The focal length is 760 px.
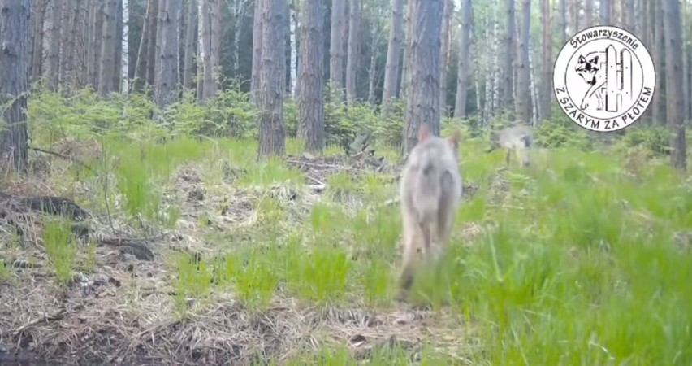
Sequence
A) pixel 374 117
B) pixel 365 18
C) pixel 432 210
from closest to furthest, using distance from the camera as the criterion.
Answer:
pixel 432 210
pixel 374 117
pixel 365 18

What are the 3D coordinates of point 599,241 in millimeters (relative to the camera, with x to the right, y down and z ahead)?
(1808, 415, 5402)

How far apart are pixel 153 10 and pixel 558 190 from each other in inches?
989

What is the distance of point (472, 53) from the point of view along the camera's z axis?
155 feet

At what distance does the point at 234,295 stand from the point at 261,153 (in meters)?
6.01

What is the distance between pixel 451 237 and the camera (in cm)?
525

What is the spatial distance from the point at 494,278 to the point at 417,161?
902 mm

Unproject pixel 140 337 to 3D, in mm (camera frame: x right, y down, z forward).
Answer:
(-1376, 1038, 5070)

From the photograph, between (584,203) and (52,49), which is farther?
(52,49)

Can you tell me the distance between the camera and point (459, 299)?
4758 millimetres

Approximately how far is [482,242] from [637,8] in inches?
1221

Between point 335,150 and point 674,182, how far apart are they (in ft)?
20.8

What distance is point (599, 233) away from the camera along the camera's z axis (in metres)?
5.45

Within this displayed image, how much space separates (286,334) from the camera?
16.2 feet

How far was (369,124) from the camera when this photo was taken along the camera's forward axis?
54.7 ft

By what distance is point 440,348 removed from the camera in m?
4.39

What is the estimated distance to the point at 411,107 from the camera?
9.22 metres

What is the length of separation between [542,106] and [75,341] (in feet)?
80.2

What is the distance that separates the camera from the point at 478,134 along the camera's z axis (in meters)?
17.7

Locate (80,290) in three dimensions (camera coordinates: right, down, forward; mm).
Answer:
(-1982, 802, 5633)

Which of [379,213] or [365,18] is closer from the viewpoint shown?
[379,213]

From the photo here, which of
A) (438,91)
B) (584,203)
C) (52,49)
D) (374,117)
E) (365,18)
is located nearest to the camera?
(584,203)

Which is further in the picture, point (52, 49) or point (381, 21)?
point (381, 21)
